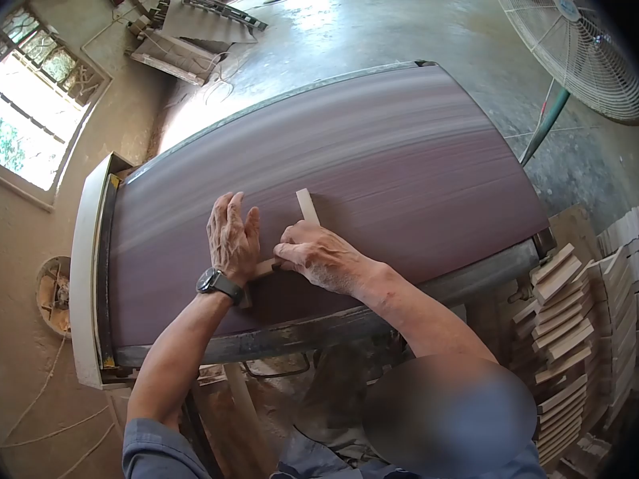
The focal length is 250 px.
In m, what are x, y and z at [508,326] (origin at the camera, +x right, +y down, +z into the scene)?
(0.421, 0.185, 0.394)

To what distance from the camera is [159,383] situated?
0.191 meters

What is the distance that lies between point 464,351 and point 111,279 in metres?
0.717

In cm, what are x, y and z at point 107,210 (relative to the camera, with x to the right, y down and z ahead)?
(-60.8, -8.9, 50.5)

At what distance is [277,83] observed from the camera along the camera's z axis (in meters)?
1.777

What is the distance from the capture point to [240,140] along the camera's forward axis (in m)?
0.465

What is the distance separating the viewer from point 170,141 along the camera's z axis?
1846mm

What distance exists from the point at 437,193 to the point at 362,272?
0.660ft

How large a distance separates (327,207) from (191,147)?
38.5cm

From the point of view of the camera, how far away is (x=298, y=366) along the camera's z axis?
1.040 metres

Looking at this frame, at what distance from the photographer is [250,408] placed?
85.0 centimetres

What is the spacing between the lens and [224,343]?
35.7 cm

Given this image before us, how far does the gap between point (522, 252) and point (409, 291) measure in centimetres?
24.5

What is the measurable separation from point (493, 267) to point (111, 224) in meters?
0.893

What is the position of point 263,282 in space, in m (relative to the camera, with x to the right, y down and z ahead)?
(-0.085, 0.066, 0.363)

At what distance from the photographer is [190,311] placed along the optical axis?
0.280 metres

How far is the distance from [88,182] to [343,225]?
0.898 m

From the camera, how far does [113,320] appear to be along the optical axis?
41.0 centimetres
